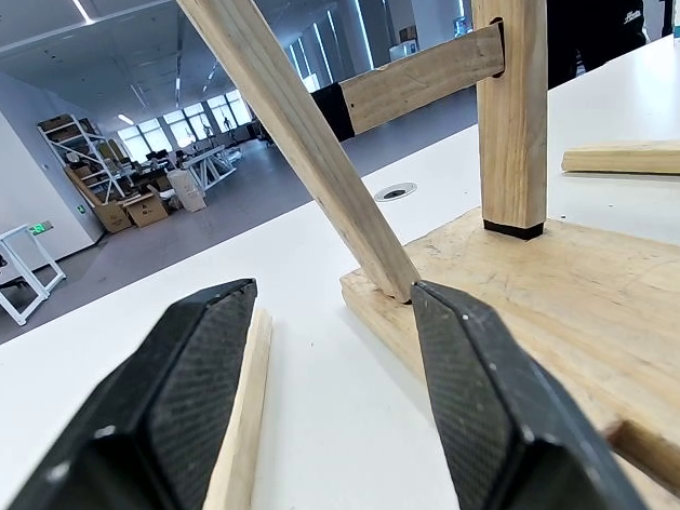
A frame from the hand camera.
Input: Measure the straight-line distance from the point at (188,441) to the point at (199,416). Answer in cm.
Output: 0.5 centimeters
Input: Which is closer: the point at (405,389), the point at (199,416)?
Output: the point at (199,416)
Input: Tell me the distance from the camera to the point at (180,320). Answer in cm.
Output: 6.8 centimeters
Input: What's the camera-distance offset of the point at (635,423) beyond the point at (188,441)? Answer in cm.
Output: 4.0 centimeters
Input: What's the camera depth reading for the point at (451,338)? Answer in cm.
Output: 7.0 centimeters
